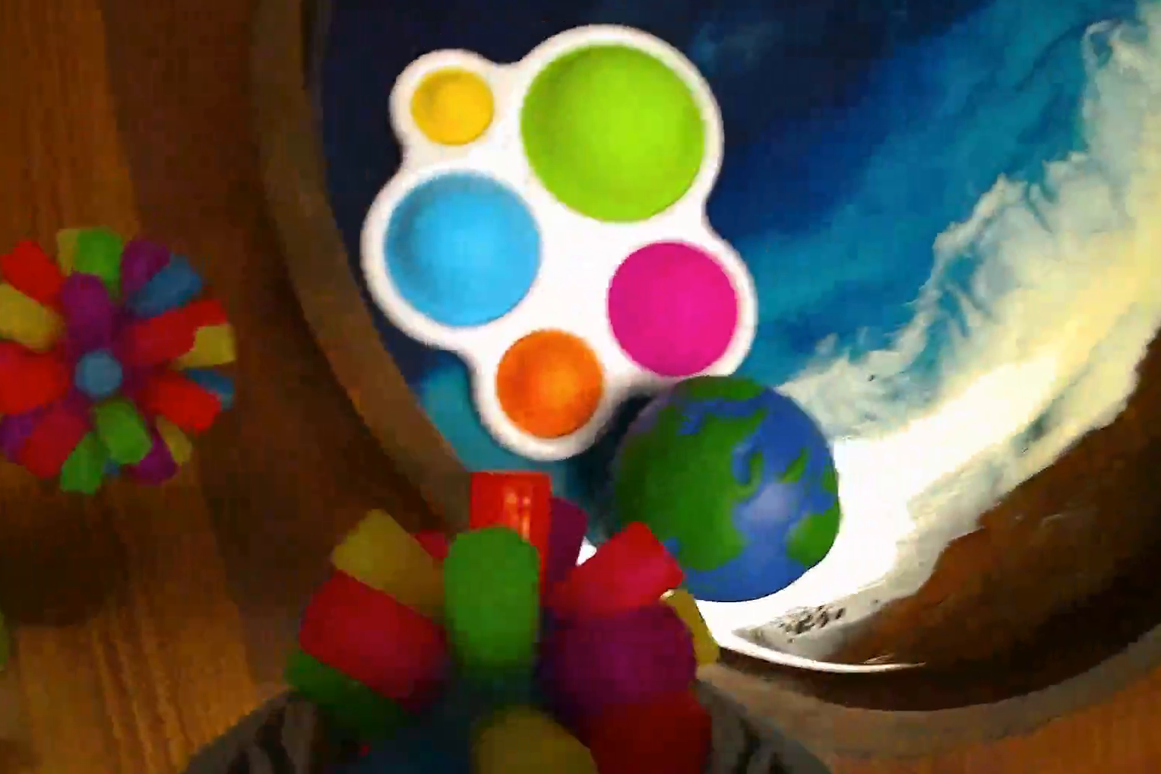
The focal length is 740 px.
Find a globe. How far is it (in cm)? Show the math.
Position in the image: (723, 467)
Opposite edges: (644, 409), (815, 563)
Size in pixels = sqrt((815 - 644)^2 + (563 - 409)^2) = 230 px
Real size ≈ 5.8 cm
Depth = focal length * real size / size in pixels = 740 * 5.8 / 230 = 18.7 cm
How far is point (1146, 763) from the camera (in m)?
0.281
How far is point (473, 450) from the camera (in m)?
0.233
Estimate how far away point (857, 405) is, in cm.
24.8
